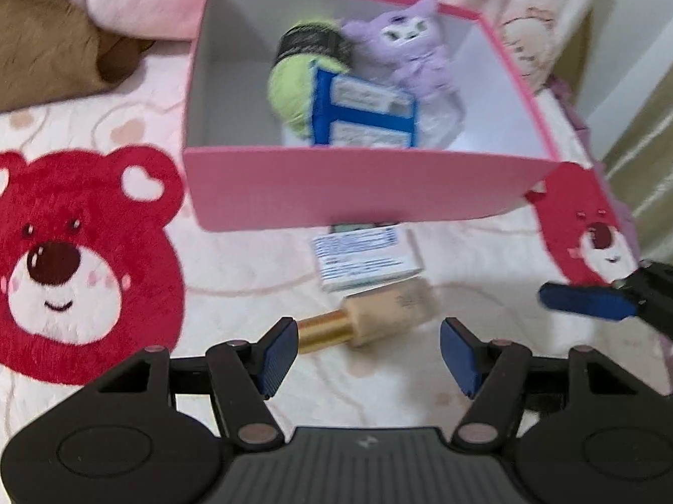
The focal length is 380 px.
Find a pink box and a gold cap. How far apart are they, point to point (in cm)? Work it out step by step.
Pink box: at (242, 182), depth ~ 22.1 cm
Gold cap: at (326, 330), depth ~ 25.5 cm
Gap in the image plane ~ 10.9 cm
Depth gap = 25.5 - 22.1 = 3.4 cm
Distance = sqrt(gap in the image plane**2 + depth gap**2) = sqrt(10.9**2 + 3.4**2) = 11.4 cm
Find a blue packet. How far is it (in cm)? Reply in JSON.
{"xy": [351, 110], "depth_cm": 28.7}
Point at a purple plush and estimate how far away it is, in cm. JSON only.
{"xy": [402, 40], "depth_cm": 31.1}
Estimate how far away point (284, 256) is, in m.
0.289
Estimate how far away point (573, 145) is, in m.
0.461
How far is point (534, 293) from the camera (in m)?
0.338
